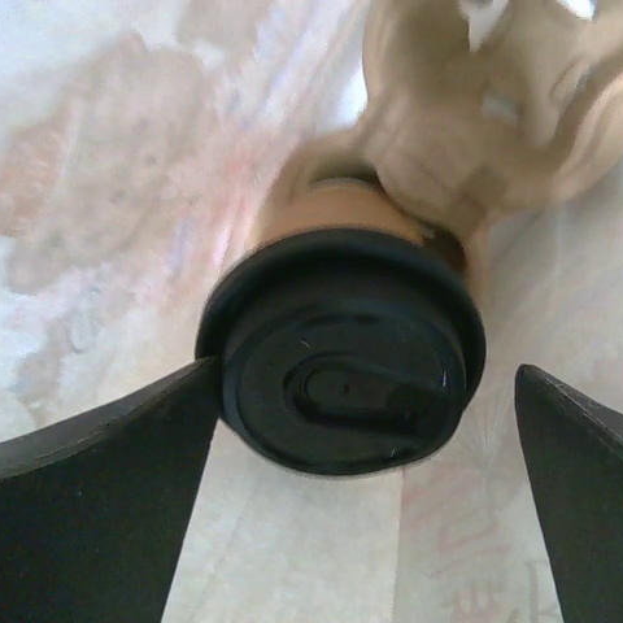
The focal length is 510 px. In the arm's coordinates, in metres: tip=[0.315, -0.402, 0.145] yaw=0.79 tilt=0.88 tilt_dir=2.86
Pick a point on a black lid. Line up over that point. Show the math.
Black lid: at (344, 352)
Where the gripper would land: (367, 375)
Gap right in the picture: about 0.003 m
Gap up in the picture: about 0.010 m
Picture right, in the arm's axes = (cos(yaw), sin(yaw)) = (cos(0.79), sin(0.79)) = (0.704, 0.710)
Picture up, in the arm's axes = (-sin(yaw), cos(yaw)) = (-0.710, 0.704)
Move = gap right * picture right + gap up * picture up = 0.003 * (0.704, 0.710) + 0.010 * (-0.710, 0.704) = (-0.005, 0.009) m
Target = tip + move = (0.315, -0.402) + (-0.005, 0.009) = (0.310, -0.393) m
Distance to move = sqrt((-0.005)^2 + 0.009^2) = 0.010 m
Already lined up (within 0.02 m)? 0.010 < 0.02, so yes
